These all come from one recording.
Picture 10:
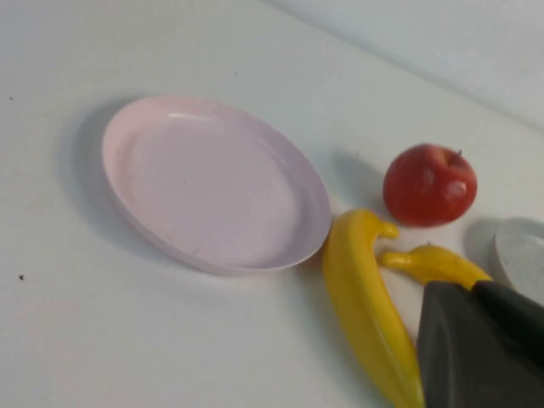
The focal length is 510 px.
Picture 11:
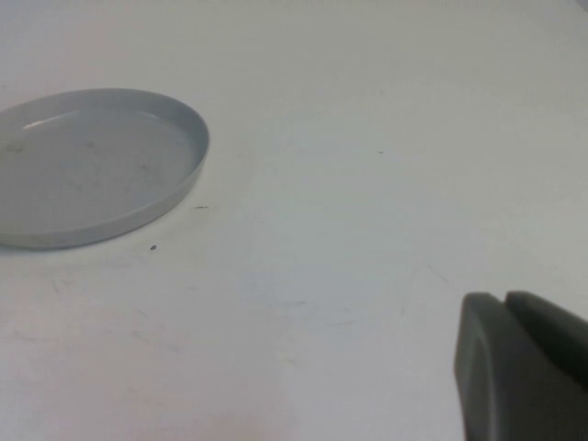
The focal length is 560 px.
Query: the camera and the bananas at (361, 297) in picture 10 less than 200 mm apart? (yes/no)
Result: no
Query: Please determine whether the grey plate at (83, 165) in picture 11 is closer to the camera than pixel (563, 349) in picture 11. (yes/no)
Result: no
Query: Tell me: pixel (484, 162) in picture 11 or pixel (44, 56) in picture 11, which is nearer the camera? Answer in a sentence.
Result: Pixel (484, 162) in picture 11 is nearer.
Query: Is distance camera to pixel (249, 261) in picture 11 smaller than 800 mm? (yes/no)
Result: yes
